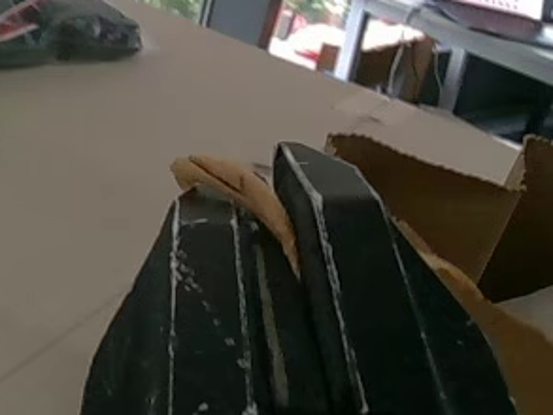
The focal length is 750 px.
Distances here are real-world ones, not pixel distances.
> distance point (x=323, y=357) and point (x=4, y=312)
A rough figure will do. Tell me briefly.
Estimated: 28 cm.
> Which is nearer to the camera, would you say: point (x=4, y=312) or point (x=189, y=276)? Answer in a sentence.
The nearer one is point (x=189, y=276).
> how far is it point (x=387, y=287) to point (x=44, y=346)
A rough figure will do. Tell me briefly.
Around 26 cm.
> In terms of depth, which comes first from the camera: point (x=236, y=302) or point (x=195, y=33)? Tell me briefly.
Point (x=236, y=302).
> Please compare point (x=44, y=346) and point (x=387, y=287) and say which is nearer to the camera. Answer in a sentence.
Point (x=387, y=287) sits closer.
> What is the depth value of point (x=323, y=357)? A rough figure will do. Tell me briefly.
About 6 cm from the camera.
